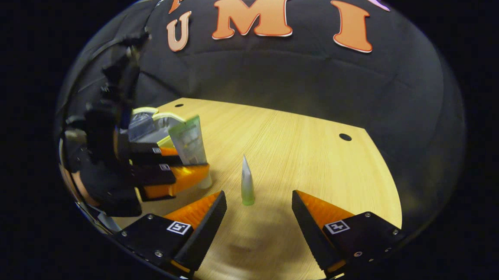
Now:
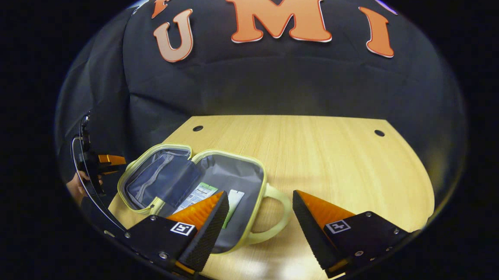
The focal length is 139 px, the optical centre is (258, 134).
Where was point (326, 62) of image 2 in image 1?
[287, 55]
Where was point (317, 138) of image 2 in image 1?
[262, 125]
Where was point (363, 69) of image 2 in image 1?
[329, 62]
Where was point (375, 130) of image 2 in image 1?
[340, 134]
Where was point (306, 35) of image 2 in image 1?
[268, 31]
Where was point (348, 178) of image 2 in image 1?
[266, 164]
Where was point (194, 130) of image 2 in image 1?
[175, 106]
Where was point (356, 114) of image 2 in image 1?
[322, 113]
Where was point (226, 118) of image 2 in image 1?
[203, 102]
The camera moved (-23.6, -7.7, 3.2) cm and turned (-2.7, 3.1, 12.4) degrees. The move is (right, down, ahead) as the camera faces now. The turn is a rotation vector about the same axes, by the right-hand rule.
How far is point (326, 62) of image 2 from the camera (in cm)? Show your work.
In image 1: (287, 55)
Lens distortion: too large to triangulate
Depth by eye ≈ 38.9 cm
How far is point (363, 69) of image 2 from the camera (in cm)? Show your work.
In image 1: (329, 62)
Lens distortion: too large to triangulate
Depth by eye ≈ 35.4 cm
